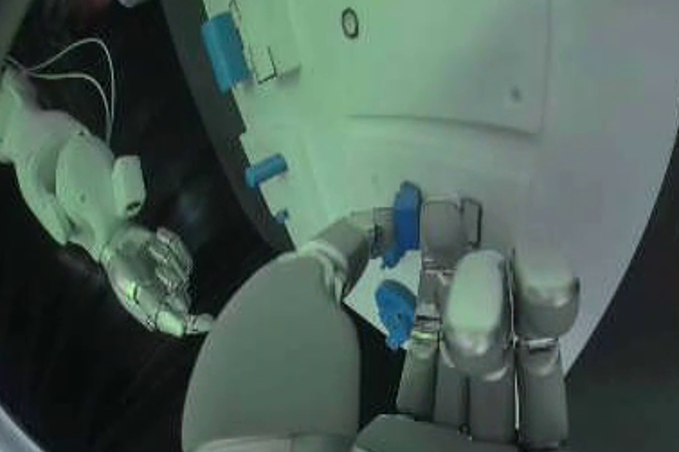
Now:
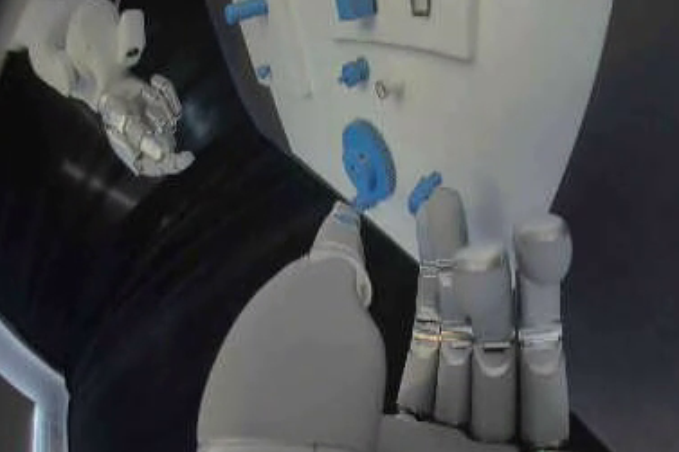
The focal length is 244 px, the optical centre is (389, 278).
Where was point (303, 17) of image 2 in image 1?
[327, 180]
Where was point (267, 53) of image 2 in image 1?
[286, 200]
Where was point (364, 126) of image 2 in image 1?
[401, 291]
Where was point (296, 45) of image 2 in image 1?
[319, 202]
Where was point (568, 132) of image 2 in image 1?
[590, 325]
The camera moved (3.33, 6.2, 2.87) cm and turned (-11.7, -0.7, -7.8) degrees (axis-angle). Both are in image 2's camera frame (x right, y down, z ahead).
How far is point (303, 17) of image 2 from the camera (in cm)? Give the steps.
Match in image 1: (327, 180)
Lens distortion: too large to triangulate
Depth by eye ≈ 14.9 cm
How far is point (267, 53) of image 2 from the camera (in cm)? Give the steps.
Match in image 1: (286, 200)
Lens distortion: too large to triangulate
Depth by eye ≈ 21.3 cm
